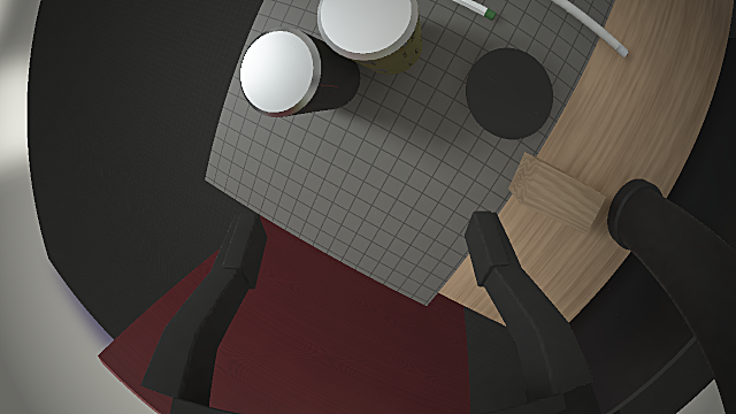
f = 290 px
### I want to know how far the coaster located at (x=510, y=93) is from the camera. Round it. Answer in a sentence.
Looking through the camera, the coaster located at (x=510, y=93) is about 25 centimeters away.

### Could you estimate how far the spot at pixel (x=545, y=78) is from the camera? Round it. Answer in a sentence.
The spot at pixel (x=545, y=78) sits 24 centimeters from the camera.

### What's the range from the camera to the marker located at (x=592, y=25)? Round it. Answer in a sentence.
The marker located at (x=592, y=25) lies at roughly 19 centimeters from the camera.

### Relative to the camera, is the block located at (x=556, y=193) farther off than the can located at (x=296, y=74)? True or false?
true

